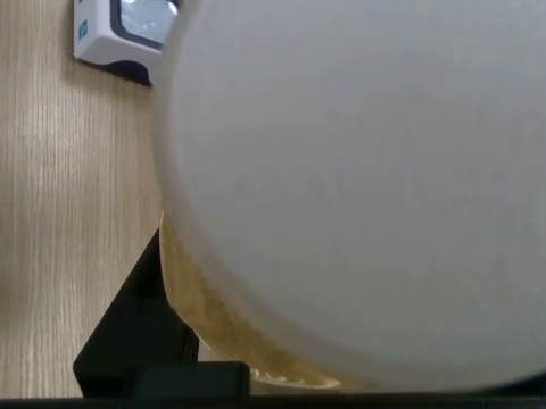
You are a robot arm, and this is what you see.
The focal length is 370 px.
### Which sits closer to the camera, point (137, 180) or point (47, 318), in this frame?
Point (47, 318).

### Estimate the camera's range to point (34, 218).
0.320 m.

### Checking: how far is point (25, 275) from my camera right now?
0.305 m.

### what is distance of point (134, 238) to the camera
0.386 m.

### Taking depth into account, what's the distance between point (47, 318) and point (137, 180)?
0.162 m.

### How far back from the lens is point (3, 259)?
0.296 m.

### what depth is point (54, 114) at
0.356 m.

